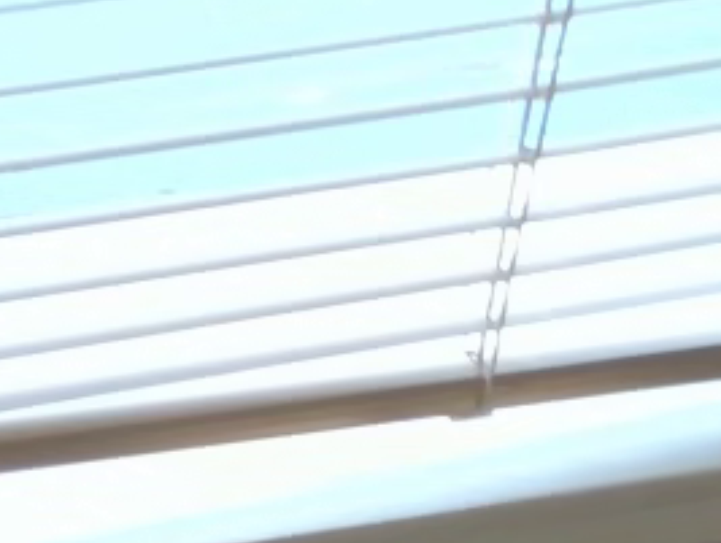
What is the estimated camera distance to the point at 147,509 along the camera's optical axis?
49.2 cm

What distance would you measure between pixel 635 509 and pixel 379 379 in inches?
3.79

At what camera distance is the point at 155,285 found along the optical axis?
476 millimetres

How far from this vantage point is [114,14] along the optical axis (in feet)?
1.396

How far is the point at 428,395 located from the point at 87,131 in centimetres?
13.6

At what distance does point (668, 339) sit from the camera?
0.526 metres

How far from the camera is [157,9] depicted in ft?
1.405

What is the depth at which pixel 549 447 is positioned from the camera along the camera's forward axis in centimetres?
51.9

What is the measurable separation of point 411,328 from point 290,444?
0.054 metres

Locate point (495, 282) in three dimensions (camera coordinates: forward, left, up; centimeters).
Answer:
(48.8, -4.0, -0.3)

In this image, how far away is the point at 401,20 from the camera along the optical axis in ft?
1.476

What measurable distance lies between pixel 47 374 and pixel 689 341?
8.08 inches

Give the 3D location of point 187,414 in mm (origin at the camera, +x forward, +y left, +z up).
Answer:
(490, 53, -44)

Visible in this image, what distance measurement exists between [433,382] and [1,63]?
0.168 metres

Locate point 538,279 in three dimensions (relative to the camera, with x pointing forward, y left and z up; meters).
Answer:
(0.501, -0.054, -0.003)

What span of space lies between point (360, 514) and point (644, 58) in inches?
6.26

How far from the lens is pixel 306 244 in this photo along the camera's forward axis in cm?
47.7

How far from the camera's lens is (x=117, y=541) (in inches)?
19.03
